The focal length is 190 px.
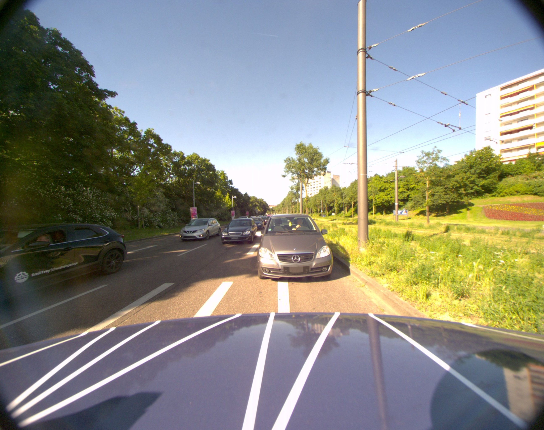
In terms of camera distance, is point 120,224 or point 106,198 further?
point 106,198

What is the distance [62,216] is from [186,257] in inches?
480

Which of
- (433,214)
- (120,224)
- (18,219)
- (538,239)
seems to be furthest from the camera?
(433,214)

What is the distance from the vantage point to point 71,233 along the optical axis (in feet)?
15.7

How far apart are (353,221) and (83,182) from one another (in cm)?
3053

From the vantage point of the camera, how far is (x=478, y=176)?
35.2 metres

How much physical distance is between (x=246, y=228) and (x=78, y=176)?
12.9m

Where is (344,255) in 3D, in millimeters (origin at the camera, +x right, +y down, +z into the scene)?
(2386, 1277, 6400)

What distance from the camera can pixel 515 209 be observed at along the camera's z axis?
29115 mm

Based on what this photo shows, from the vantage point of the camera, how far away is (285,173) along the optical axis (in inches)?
821

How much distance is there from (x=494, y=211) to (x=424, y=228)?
2661cm

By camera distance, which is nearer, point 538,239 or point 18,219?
point 538,239

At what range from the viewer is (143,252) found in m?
9.50

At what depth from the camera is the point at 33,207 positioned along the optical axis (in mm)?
12123

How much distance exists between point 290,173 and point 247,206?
4436cm

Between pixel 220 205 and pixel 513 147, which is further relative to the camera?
pixel 513 147

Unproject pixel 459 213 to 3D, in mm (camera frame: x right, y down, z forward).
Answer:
(32969, -711, 33802)

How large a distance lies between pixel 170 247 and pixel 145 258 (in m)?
2.64

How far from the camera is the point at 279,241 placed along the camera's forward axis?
187 inches

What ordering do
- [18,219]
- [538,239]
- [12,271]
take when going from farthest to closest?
[18,219], [538,239], [12,271]

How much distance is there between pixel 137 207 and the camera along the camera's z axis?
1876 centimetres

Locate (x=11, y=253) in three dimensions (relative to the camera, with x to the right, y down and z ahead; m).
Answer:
(-6.10, 0.84, 4.45)

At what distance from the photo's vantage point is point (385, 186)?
46.8 metres
